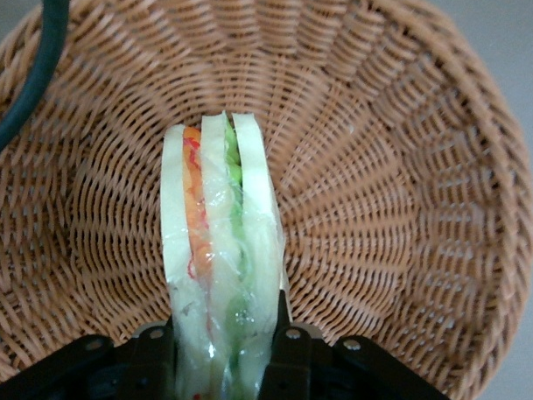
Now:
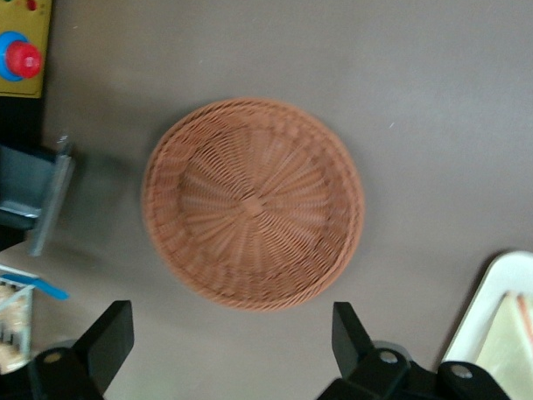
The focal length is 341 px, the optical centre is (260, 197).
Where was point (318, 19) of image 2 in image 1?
out of view
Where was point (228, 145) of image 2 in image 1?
[237, 86]
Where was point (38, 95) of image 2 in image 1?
out of view
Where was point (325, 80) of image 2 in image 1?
[486, 31]
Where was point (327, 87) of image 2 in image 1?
[485, 47]
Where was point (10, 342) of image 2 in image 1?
out of view
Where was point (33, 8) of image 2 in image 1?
out of view
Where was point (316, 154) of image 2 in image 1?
[428, 174]
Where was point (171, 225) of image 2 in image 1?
[23, 224]
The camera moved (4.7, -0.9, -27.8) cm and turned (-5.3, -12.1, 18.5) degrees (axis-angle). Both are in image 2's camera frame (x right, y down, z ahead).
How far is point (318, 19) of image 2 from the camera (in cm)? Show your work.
Same point in image 1: out of view, so can't triangulate
Estimated depth ≈ 42.0 cm
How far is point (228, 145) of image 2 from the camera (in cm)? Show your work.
Same point in image 1: (237, 86)
Lens distortion: small
Without the rotation = (237, 86) rotated by (5.3, 12.1, -18.5) degrees = (268, 53)
Parallax in y = 53 − 145 = -92 px
Pixels from centre = 53 − 197 = -144 px
Depth = (focal length × move down − pixels from centre × move ahead) / parallax = (341 × (-0.9) − (-144) × (-27.8)) / (-92) = (-306.9 − 4003.2) / (-92) = -4310.1 / (-92) = 46.8 cm
